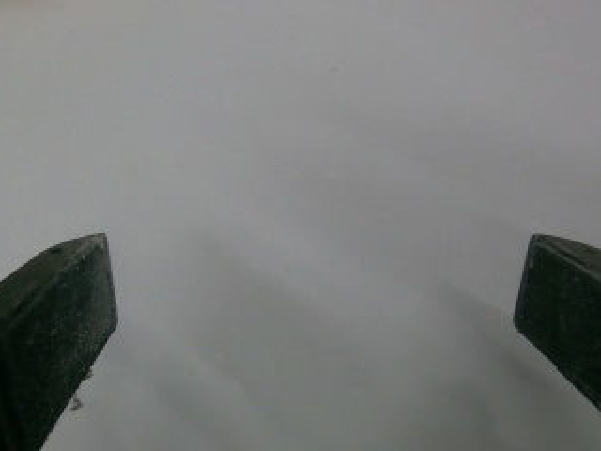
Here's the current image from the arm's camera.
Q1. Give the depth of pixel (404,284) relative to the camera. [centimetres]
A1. 11.0cm

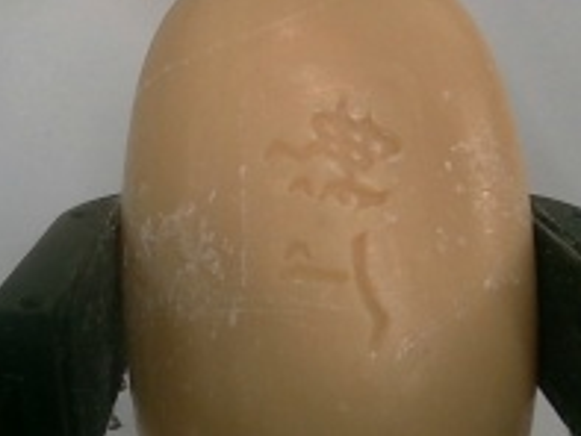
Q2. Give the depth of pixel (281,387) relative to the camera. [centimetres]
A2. 7.6cm

